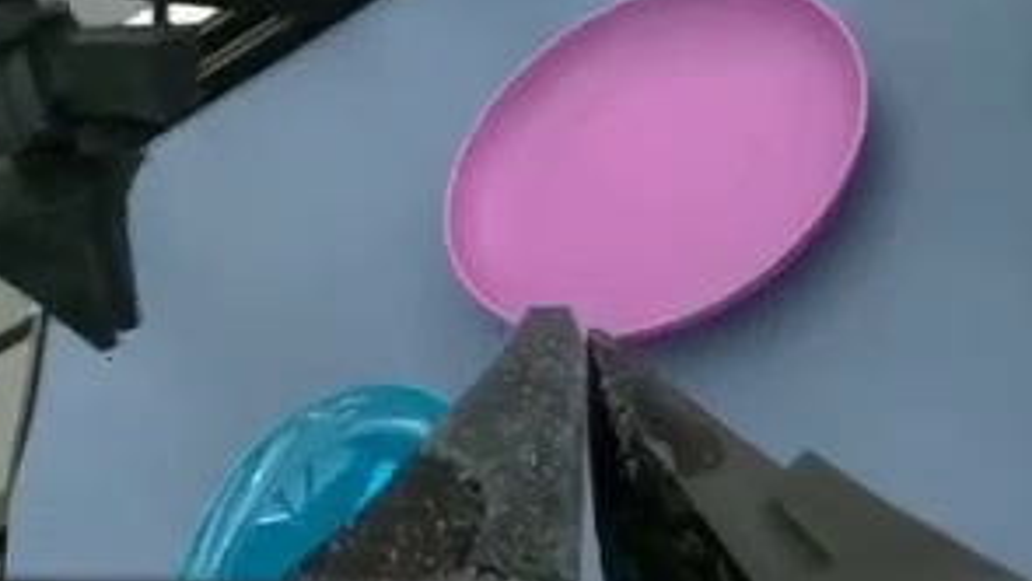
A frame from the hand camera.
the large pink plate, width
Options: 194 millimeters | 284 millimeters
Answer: 194 millimeters
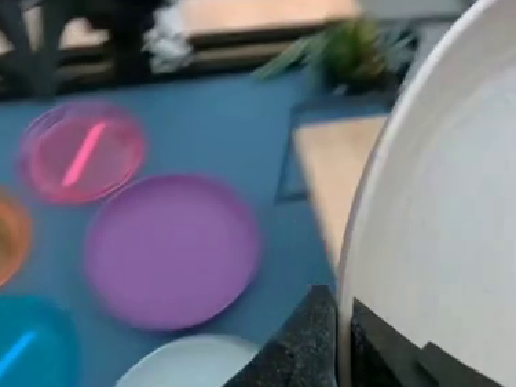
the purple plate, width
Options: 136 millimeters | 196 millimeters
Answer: 196 millimeters
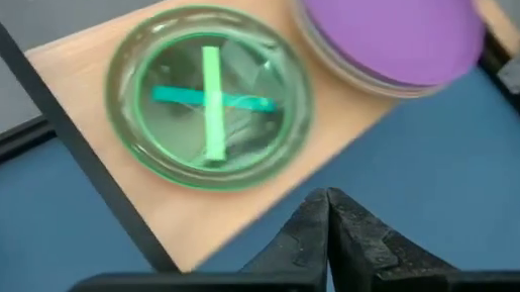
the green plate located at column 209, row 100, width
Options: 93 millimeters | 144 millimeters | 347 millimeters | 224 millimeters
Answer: 144 millimeters
